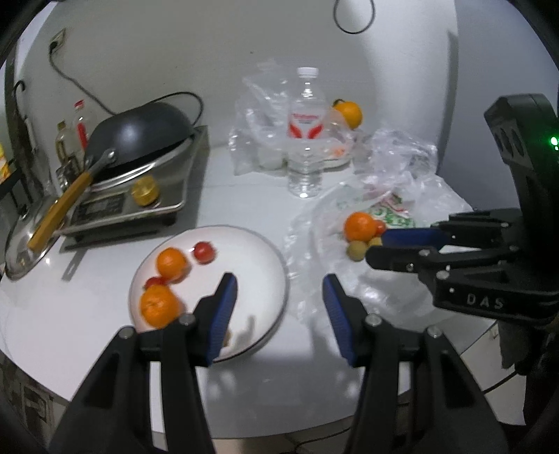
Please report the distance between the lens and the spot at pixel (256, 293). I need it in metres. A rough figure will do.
0.22 m.
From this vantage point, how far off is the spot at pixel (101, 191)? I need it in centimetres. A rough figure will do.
27 cm.
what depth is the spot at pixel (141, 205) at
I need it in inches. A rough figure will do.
10 in.
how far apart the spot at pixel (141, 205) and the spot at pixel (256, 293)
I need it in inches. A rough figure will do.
8 in.
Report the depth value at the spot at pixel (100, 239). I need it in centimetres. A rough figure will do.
29 cm.
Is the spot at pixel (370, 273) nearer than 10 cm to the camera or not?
No.
